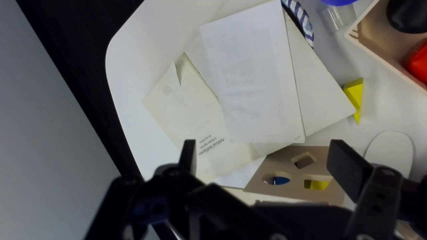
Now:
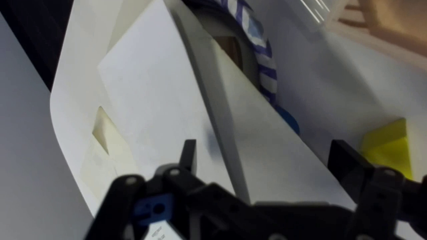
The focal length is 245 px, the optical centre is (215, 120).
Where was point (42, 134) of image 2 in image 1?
[27, 71]
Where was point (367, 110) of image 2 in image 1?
[348, 73]
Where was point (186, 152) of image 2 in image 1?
on the gripper
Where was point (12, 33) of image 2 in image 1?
out of view
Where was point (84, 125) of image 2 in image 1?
[145, 65]
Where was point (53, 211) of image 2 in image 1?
[41, 146]
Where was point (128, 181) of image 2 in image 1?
on the gripper
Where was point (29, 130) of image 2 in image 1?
[13, 66]
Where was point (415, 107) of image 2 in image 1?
[368, 74]
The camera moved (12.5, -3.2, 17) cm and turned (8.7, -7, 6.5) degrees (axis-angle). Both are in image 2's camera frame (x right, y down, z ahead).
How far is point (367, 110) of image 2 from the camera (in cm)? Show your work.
In image 1: (348, 73)
Lens distortion: small
With the camera's turn undone = (348, 73) rotated by (-8.7, 7, -6.5) degrees = (381, 91)
Shift in y = 91 - 110 = -19 px
Pixels from centre = 91 - 120 = -29 px
Depth = (focal length × move down - pixels from centre × move ahead) / shift = (245 × (-3.2) - (-29) × 17) / (-19) = (-784 - (-493)) / (-19) = -291 / (-19) = 15.3 cm
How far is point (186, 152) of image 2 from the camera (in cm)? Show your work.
In image 1: it moves with the camera, so can't triangulate
Estimated depth ≈ 13.7 cm
